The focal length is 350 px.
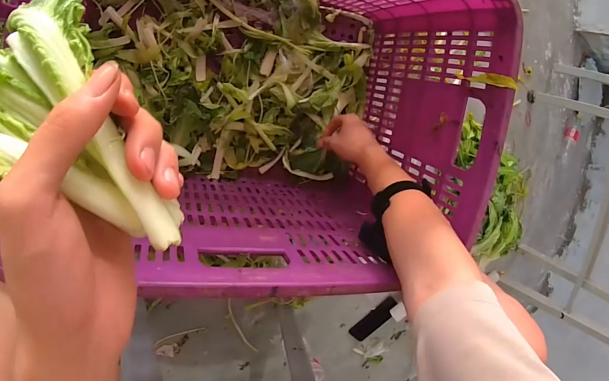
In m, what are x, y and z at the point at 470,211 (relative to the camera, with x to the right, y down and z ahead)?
(0.232, 0.028, 0.443)

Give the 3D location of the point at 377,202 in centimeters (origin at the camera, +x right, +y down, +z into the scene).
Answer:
(9.5, 1.5, 44.6)

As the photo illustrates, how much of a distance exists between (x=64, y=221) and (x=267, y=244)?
1.125 ft

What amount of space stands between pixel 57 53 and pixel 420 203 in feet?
1.233

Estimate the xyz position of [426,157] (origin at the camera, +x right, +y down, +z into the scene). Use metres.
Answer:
(0.198, -0.053, 0.539)

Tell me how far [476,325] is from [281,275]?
8.28 inches

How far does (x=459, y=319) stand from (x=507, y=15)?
1.257 feet

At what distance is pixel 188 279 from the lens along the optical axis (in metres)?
0.323

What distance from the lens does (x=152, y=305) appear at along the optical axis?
0.711m

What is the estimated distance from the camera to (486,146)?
422 mm

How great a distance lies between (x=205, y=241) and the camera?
1.361ft

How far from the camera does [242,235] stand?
45.0cm

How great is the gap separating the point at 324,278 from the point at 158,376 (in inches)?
14.14

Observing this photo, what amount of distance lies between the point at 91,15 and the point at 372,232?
58.7cm

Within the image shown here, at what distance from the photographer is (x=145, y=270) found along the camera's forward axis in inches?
12.64

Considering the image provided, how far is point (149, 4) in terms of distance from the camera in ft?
1.669

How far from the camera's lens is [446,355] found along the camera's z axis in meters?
0.244

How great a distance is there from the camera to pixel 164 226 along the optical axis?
142mm

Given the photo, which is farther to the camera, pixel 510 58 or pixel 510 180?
pixel 510 180
